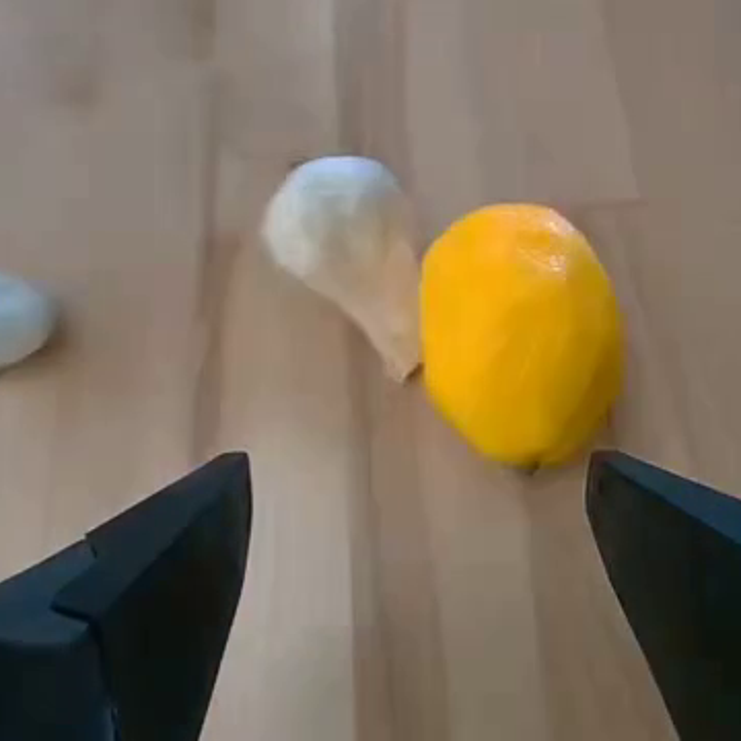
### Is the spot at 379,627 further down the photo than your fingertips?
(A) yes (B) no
A

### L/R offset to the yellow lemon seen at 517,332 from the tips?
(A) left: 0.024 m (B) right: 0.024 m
B

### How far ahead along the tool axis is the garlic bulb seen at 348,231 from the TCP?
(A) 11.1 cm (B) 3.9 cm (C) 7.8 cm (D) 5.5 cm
C

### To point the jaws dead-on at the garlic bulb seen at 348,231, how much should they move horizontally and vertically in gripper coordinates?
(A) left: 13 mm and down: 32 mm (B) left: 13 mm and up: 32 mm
B

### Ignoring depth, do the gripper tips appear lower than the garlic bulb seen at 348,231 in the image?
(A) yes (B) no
A

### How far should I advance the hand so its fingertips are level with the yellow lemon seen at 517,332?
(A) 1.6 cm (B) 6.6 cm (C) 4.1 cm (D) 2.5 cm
C

